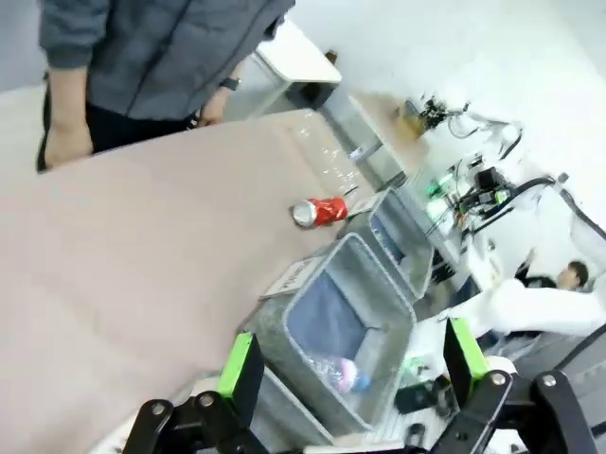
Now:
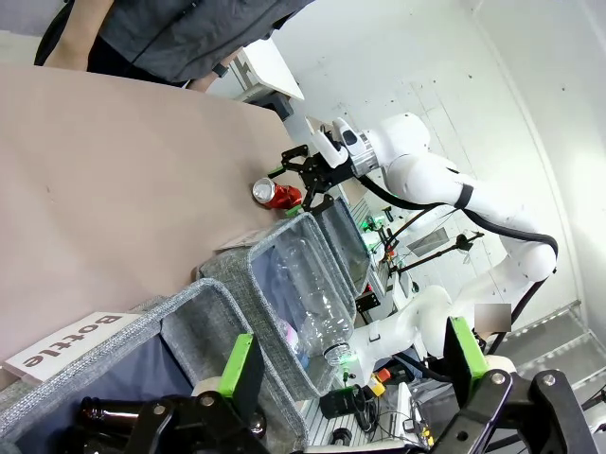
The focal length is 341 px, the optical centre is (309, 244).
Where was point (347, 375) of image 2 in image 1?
[421, 368]
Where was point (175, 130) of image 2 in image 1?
[196, 180]
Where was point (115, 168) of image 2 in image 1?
[137, 252]
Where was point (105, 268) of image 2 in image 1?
[148, 357]
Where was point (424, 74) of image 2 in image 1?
[461, 22]
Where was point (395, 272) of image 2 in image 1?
[468, 235]
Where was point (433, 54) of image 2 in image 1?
[465, 1]
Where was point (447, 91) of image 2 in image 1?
[488, 36]
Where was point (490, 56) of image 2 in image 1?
out of view
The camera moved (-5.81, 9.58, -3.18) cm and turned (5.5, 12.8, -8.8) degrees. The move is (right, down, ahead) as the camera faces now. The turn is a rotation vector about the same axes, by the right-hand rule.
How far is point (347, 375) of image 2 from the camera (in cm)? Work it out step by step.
Match in image 1: (421, 368)
Lens distortion: too large to triangulate
Depth by eye ~ 95.7 cm
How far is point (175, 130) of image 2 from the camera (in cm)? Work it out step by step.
Match in image 1: (196, 180)
Lens distortion: too large to triangulate
Depth by eye ~ 50.3 cm
